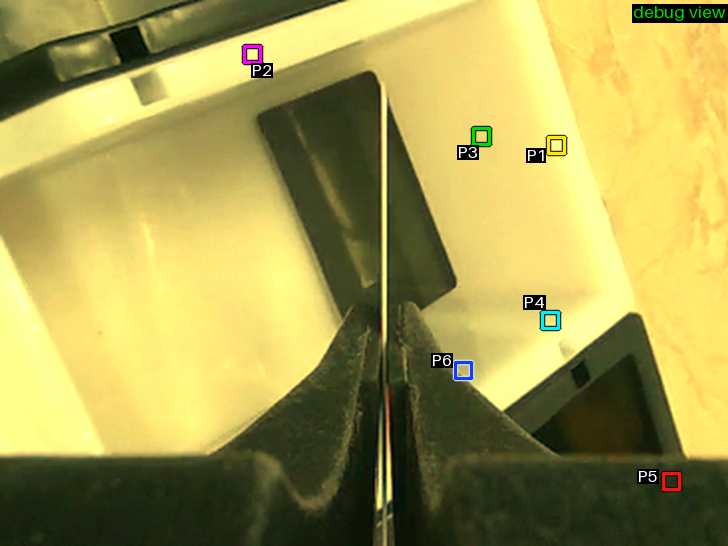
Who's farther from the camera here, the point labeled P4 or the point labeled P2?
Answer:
The point labeled P4.
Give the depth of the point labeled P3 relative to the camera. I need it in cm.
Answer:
25.8 centimeters.
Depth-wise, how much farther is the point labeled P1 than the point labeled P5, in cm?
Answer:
20.2 centimeters.
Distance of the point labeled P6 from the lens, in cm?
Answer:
23.8 centimeters.
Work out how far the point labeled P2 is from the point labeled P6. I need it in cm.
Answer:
11.4 centimeters.
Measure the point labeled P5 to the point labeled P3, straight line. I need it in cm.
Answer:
23.2 centimeters.
